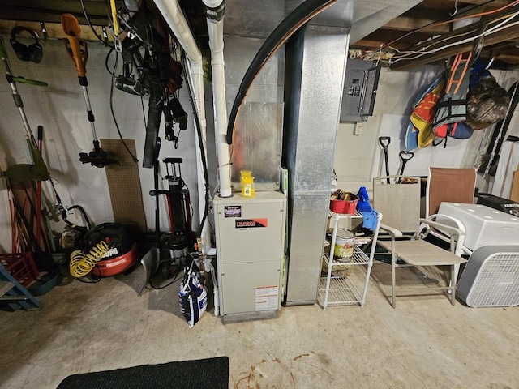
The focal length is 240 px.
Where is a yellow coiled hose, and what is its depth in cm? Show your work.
Position in the image: (87, 259)
Edge pixels: (70, 272), (106, 244)
Span in pixels = sqrt((106 - 70)^2 + (272 - 244)^2) = 46 px
True span ≈ 33.5 cm
Distance from the camera = focal length * true span / span in pixels = 240 * 33.5 / 46 = 174.8 cm
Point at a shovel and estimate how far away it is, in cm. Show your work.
Position in the image: (384, 147)
Edge pixels: (383, 136), (388, 182)
Span in pixels = sqrt((388 - 383)^2 + (182 - 136)^2) = 46 px
True span ≈ 41.8 cm
Distance from the camera = focal length * true span / span in pixels = 240 * 41.8 / 46 = 218.1 cm
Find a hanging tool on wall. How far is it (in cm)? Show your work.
Position in the image: (81, 70)
Edge pixels: (68, 14), (99, 166)
Span in pixels = sqrt((99 - 68)^2 + (166 - 14)^2) = 155 px
True span ≈ 101.2 cm
Distance from the camera = focal length * true span / span in pixels = 240 * 101.2 / 155 = 156.7 cm
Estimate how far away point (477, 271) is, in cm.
165.1
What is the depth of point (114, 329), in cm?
152.4
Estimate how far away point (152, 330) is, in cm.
152.5
